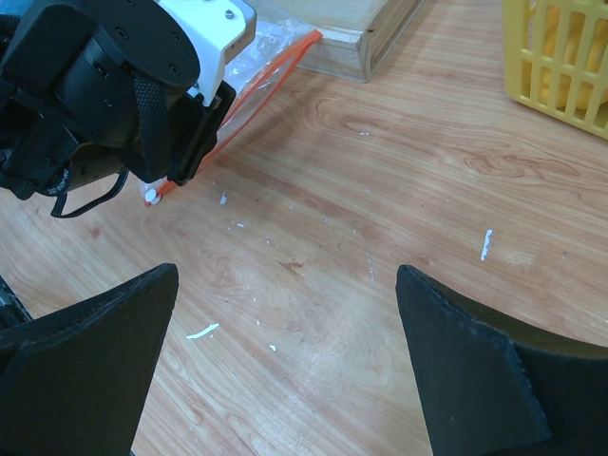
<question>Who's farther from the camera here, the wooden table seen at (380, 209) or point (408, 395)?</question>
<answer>the wooden table seen at (380, 209)</answer>
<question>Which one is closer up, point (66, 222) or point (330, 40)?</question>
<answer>point (330, 40)</answer>
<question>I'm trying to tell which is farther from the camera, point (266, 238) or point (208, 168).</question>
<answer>point (208, 168)</answer>
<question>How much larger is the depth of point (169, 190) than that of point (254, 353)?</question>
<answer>11.9 cm</answer>
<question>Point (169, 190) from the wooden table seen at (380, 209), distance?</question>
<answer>24.5 cm</answer>
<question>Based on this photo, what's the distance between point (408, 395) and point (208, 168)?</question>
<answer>30.5 cm</answer>
